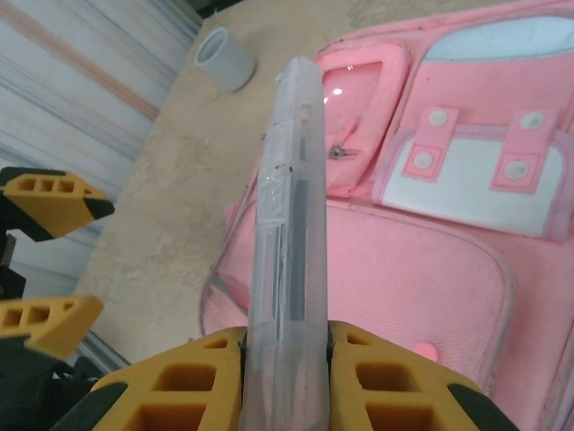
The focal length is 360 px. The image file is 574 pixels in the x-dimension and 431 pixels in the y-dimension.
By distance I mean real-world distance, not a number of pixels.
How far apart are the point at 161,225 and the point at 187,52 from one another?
50.3cm

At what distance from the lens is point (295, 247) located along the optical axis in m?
0.085

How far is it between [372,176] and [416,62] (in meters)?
0.107

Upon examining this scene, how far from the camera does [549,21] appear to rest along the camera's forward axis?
24.0 cm

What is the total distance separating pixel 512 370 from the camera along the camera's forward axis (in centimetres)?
17.6

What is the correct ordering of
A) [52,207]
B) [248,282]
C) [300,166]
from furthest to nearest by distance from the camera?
[248,282] → [52,207] → [300,166]

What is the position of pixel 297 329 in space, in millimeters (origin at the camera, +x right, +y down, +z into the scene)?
(2, 24, 76)

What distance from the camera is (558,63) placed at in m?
0.227

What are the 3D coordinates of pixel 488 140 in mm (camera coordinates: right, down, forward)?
(133, -50, 231)

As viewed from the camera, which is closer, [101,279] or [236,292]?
[236,292]

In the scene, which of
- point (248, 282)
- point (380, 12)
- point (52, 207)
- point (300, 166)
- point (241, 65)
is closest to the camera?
point (300, 166)

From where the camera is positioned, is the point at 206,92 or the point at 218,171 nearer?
the point at 218,171

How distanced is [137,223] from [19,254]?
245 mm

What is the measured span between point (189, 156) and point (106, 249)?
25.1 centimetres

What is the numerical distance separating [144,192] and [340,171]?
0.496 m

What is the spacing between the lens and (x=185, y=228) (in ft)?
1.772

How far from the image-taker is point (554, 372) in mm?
168

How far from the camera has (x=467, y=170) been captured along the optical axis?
0.759 feet

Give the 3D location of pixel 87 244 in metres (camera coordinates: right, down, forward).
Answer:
(-0.425, 0.062, 0.751)

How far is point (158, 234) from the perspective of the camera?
0.582 meters

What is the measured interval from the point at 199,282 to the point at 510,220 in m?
0.370

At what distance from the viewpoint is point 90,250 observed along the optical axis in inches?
29.77

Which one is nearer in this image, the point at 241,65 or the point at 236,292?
the point at 236,292
